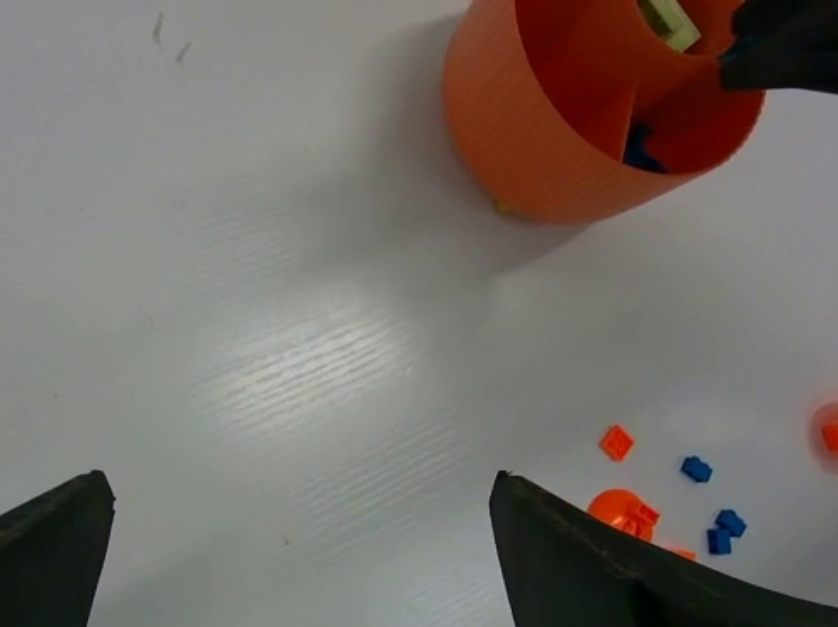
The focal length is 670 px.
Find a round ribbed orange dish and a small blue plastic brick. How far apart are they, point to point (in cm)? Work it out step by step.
Round ribbed orange dish: pixel (531, 128), depth ≈ 31.2 cm
Small blue plastic brick: pixel (692, 468), depth ≈ 40.9 cm
Offset across the image ≈ 21.3 cm
Depth offset = 40.9 − 31.2 = 9.7 cm
Distance = √(offset across the image² + depth offset²) = √(21.3² + 9.7²) = 23.4 cm
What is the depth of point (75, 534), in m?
0.130
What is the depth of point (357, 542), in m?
0.351
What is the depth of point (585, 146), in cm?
30.1
